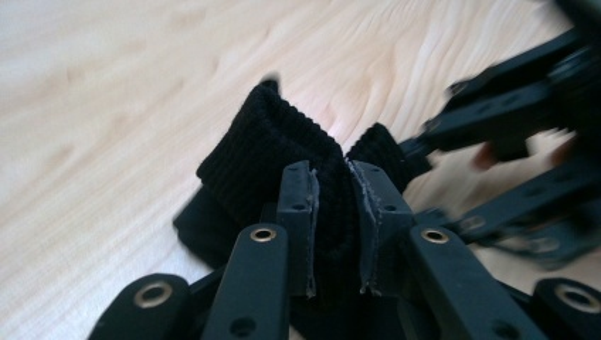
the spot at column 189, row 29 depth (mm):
264
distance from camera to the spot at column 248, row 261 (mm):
64
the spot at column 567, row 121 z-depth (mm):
123
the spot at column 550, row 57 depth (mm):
128
